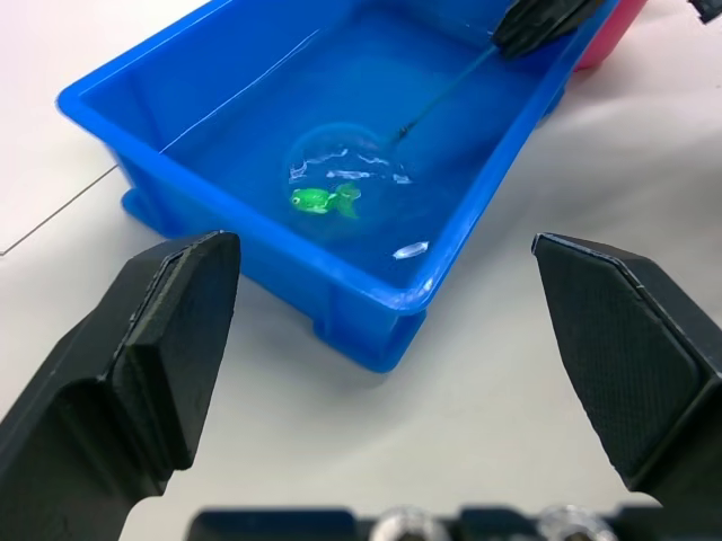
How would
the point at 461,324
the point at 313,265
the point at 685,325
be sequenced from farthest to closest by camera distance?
the point at 461,324
the point at 313,265
the point at 685,325

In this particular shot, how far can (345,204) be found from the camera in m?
0.243

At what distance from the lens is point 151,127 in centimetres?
23.7

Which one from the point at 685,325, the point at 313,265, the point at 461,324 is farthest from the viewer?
the point at 461,324

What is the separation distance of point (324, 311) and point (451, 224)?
7.0cm

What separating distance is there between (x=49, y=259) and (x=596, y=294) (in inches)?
10.38

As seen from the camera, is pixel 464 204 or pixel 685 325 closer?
pixel 685 325

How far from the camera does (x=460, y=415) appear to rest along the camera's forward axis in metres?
0.213

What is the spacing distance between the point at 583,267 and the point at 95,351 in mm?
78

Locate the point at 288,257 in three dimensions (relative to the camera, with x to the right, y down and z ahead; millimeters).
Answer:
(-28, -5, 170)

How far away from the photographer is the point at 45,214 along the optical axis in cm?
24.9

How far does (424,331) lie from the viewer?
0.235m

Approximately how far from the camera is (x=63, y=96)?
0.195 m

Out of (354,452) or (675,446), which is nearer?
(675,446)

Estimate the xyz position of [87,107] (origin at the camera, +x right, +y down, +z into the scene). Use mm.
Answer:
(-120, -72, 193)

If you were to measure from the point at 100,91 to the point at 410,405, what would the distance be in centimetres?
20.7

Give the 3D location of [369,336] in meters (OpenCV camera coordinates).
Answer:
(0.004, 0.030, 0.201)

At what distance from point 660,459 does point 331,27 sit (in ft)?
1.129

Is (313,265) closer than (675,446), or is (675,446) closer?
(675,446)

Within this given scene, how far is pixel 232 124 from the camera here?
10.55 inches

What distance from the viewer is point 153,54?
21.4 centimetres

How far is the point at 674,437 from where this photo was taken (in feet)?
0.197

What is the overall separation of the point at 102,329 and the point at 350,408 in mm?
168
